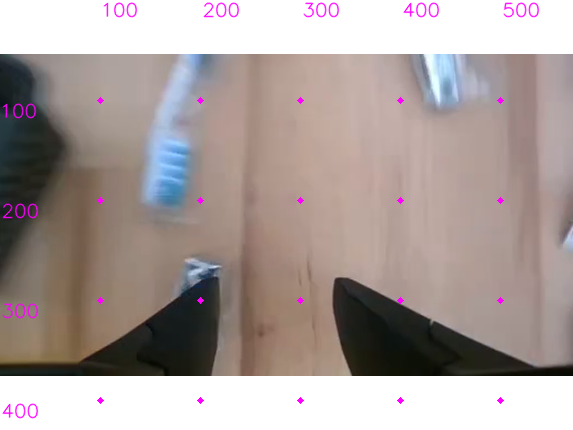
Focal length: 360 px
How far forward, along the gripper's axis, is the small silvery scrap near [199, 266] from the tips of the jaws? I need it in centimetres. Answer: 5.2
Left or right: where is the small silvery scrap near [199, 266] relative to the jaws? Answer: left
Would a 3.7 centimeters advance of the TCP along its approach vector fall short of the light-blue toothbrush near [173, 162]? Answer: yes
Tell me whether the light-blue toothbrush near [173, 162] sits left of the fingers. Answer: yes
